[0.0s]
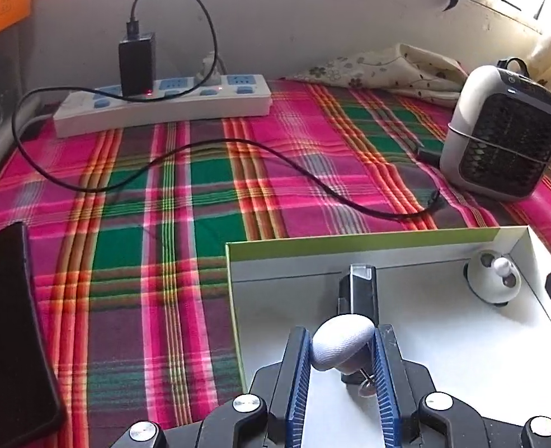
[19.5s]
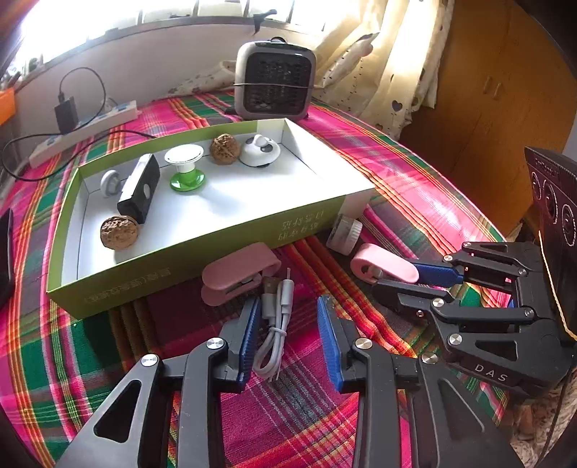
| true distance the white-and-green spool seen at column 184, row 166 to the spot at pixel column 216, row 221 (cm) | 6 |
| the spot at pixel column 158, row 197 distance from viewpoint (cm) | 17 |
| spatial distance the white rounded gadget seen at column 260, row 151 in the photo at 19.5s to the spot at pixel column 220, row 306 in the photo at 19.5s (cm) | 15 |
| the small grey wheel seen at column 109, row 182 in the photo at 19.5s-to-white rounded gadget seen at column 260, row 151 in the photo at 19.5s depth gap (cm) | 6 |
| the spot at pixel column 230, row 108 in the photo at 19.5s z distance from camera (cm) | 32 |
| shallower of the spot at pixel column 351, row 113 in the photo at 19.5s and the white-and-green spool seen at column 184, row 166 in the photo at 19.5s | white-and-green spool seen at column 184, row 166 in the photo at 19.5s |
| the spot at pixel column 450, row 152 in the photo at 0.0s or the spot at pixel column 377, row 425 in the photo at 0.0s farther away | spot at pixel column 450, row 152 in the photo at 0.0s |
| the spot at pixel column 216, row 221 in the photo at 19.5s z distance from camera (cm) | 16 |
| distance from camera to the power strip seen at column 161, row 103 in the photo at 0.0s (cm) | 34 |
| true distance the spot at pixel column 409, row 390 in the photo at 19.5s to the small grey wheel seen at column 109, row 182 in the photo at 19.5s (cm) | 25 |
